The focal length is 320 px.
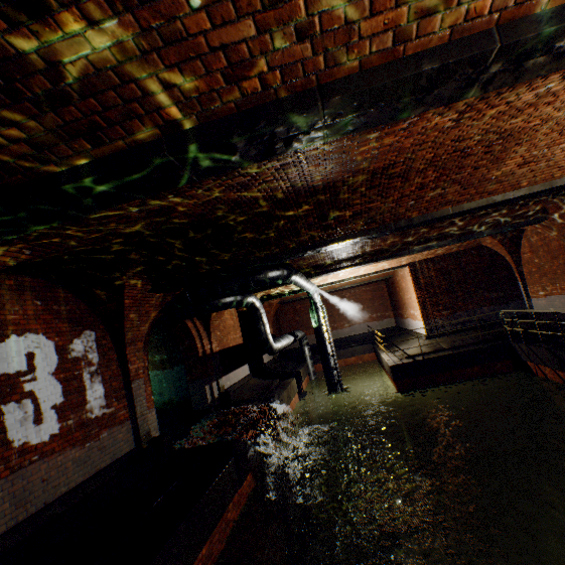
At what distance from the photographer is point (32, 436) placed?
5.67 m

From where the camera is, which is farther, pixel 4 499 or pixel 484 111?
pixel 4 499

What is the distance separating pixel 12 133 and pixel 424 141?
172 inches

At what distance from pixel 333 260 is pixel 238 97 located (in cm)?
935

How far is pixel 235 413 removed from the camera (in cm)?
1183

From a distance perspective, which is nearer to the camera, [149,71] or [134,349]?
[149,71]

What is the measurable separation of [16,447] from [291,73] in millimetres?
6799

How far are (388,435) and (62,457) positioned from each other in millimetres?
16638

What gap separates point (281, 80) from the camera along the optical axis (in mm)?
2323

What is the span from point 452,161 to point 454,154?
0.27 metres

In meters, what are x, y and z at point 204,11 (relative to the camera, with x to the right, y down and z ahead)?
(-0.43, -1.53, 1.87)

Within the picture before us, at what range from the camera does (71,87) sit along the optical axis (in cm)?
216

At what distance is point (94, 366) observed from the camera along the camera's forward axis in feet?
24.0

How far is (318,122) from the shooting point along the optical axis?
2.61m

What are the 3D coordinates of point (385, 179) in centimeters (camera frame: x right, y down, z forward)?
(175, -173, 541)

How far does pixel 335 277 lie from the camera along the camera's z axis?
16614mm

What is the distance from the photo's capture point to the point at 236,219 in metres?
5.74

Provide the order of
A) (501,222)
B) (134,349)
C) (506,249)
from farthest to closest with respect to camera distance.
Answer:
(506,249) > (501,222) > (134,349)

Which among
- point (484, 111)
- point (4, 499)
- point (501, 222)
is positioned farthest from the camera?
point (501, 222)

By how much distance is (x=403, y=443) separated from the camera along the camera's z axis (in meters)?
15.6

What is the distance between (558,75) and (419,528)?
1339 cm

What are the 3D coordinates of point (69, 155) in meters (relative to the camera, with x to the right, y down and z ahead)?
(-1.69, -1.01, 2.65)

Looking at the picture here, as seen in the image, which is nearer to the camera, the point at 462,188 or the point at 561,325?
the point at 462,188
